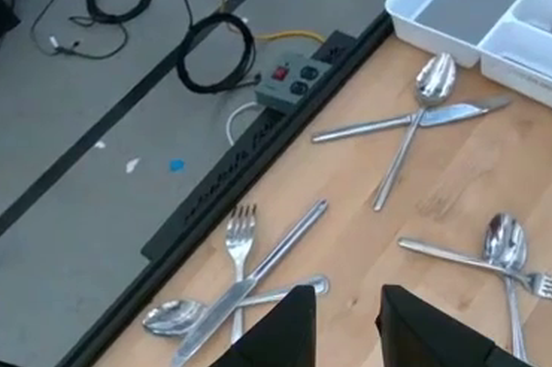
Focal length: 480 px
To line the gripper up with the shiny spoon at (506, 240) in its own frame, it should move 17 centimeters to the right and 11 centimeters down.
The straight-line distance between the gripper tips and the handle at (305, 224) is 40 centimeters.
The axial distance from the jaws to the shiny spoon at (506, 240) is 32 centimeters.
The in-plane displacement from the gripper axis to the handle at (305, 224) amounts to 1 centimeter to the left and 11 centimeters down.
